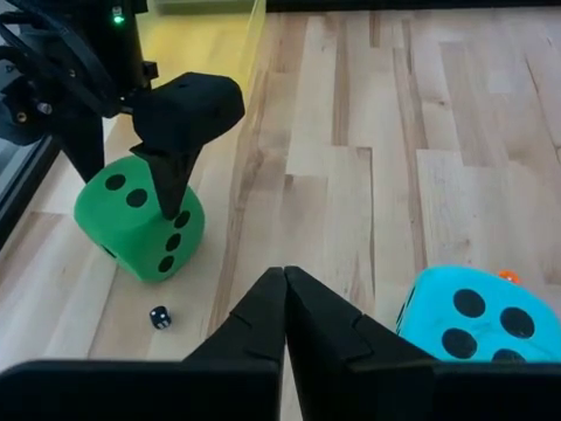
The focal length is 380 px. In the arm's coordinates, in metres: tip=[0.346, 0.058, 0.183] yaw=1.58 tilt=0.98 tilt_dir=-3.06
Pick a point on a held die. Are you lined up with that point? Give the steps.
Held die: pixel (142, 228)
Spot straight below the gripper: (297, 402)
Error right in the image: about -0.105 m
Error up in the image: about 0.107 m
Image right, in the arm's axes = (cos(yaw), sin(yaw)) = (cos(1.58), sin(1.58)) = (-0.009, 1.000)
Image up, in the arm's axes = (-sin(yaw), cos(yaw)) = (-1.000, -0.009)
Move = error right * image right + error up * image up = -0.105 * (-0.009, 1.000) + 0.107 * (-1.000, -0.009) = (-0.106, -0.106) m
Goal = tip + move = (0.346, 0.058) + (-0.106, -0.106) = (0.240, -0.048) m
Length of the move = sqrt((-0.106)^2 + (-0.106)^2) = 0.150 m
Lined up (within 0.02 m)? 0.150 >= 0.02, so no
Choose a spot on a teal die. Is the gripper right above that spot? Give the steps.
Teal die: pixel (475, 316)
Spot straight below the gripper: (297, 402)
Error right in the image: about 0.103 m
Error up in the image: about 0.028 m
Image right, in the arm's axes = (cos(yaw), sin(yaw)) = (cos(1.58), sin(1.58)) = (-0.009, 1.000)
Image up, in the arm's axes = (-sin(yaw), cos(yaw)) = (-1.000, -0.009)
Move = error right * image right + error up * image up = 0.103 * (-0.009, 1.000) + 0.028 * (-1.000, -0.009) = (-0.029, 0.103) m
Goal = tip + move = (0.346, 0.058) + (-0.029, 0.103) = (0.317, 0.161) m
Length of the move = sqrt((-0.029)^2 + 0.103^2) = 0.107 m
Lined up (within 0.02 m)? 0.107 >= 0.02, so no
